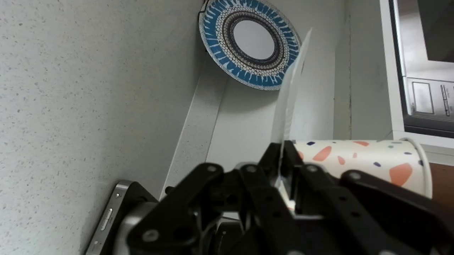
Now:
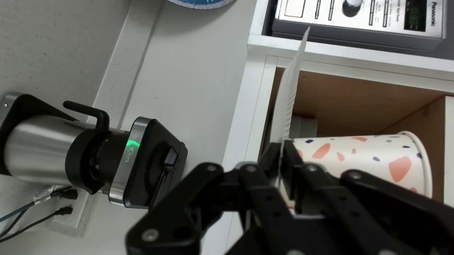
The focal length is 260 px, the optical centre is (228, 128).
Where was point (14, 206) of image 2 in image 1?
out of view
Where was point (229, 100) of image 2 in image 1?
hidden
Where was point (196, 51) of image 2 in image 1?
[264, 128]
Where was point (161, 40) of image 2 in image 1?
[227, 118]
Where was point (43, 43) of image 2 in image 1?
[145, 128]
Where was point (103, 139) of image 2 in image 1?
[219, 231]
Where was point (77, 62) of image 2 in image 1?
[160, 143]
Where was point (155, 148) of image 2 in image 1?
hidden
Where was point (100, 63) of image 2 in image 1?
[173, 141]
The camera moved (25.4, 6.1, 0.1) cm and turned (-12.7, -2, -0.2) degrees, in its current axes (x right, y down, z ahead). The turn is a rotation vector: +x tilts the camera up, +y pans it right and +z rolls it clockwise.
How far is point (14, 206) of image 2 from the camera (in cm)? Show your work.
Same point in image 1: out of view, so can't triangulate
Depth by eye ≈ 60.2 cm
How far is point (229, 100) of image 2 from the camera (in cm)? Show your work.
Same point in image 1: hidden, so can't triangulate
Depth by eye ≈ 78.5 cm
